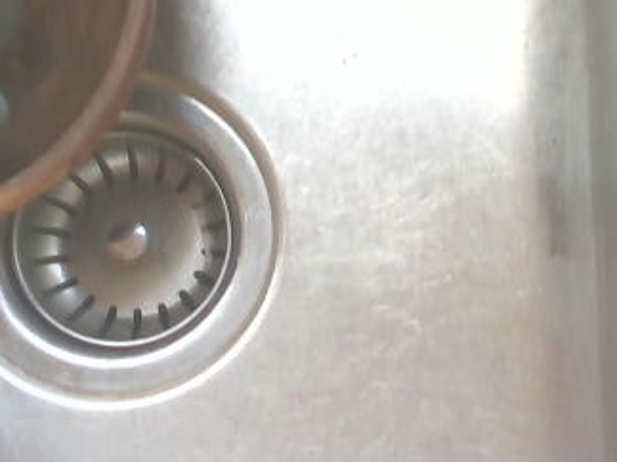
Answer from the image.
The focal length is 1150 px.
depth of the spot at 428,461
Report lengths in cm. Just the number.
39
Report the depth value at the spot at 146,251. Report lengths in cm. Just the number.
40
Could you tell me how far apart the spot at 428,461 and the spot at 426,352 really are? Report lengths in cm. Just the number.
4
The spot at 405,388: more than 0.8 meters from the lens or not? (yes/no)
no
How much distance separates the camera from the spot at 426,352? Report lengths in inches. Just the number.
15
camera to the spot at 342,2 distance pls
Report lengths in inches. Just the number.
16
